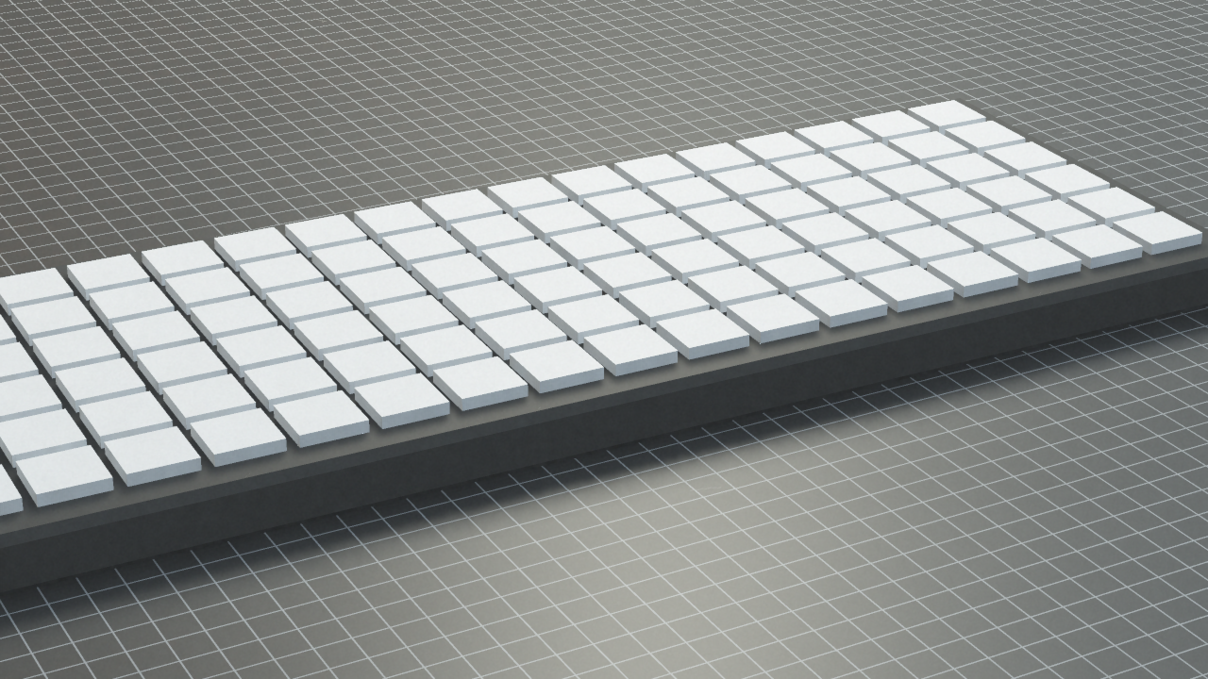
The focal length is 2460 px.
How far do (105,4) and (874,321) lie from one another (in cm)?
37.5

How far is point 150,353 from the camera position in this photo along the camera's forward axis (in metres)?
0.562

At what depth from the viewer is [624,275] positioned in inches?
23.68

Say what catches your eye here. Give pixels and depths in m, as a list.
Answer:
- keyboard (544, 324): 0.576 m

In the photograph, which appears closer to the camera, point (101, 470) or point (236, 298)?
point (101, 470)

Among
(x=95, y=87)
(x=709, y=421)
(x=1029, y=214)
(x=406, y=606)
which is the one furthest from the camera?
(x=95, y=87)

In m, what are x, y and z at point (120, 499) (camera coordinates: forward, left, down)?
(0.506, 0.100, 0.033)

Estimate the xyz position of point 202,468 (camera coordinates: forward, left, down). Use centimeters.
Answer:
(51.9, 8.5, 2.7)

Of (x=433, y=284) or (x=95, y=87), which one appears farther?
(x=95, y=87)

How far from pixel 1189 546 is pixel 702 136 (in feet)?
0.854

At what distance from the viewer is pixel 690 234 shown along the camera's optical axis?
2.050 feet

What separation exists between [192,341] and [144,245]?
99mm

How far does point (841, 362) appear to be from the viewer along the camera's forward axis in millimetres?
575

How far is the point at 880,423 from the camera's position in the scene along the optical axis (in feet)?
1.861

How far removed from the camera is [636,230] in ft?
2.057

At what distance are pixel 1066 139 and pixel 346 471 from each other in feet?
0.981

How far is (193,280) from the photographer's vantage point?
599 millimetres

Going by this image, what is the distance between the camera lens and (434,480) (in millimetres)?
535
